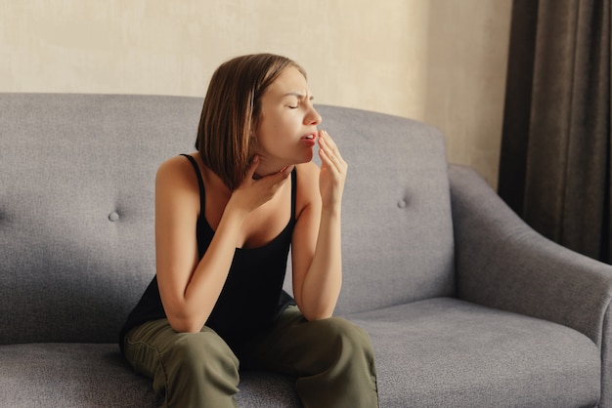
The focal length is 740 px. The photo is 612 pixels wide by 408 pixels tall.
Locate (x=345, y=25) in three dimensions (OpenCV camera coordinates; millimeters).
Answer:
(131, -592, 2447)

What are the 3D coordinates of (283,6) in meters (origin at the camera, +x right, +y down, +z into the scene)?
(-0.07, -0.62, 2.32)

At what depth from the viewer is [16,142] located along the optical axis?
66.1 inches

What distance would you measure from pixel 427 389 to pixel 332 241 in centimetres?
36

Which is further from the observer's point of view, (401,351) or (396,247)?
(396,247)

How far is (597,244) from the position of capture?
246 centimetres

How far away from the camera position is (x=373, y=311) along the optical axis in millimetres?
2043

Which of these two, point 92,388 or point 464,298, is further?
point 464,298

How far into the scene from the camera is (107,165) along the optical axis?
1.76 metres

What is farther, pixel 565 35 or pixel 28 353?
pixel 565 35

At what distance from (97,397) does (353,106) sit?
1480 mm

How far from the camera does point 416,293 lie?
2.16m

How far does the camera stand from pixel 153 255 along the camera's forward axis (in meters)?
1.77

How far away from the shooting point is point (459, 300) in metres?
2.21

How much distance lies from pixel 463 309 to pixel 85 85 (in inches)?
48.1

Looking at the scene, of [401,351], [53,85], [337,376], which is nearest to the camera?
[337,376]

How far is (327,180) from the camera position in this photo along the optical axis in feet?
4.62

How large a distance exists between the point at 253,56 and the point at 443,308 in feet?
3.24

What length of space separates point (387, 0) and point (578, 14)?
2.12ft

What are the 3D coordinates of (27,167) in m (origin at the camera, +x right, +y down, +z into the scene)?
(-0.63, -0.08, 1.67)

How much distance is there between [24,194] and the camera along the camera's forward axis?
166 cm

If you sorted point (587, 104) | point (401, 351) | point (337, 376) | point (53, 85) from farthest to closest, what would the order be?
1. point (587, 104)
2. point (53, 85)
3. point (401, 351)
4. point (337, 376)

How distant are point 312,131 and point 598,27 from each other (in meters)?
1.58
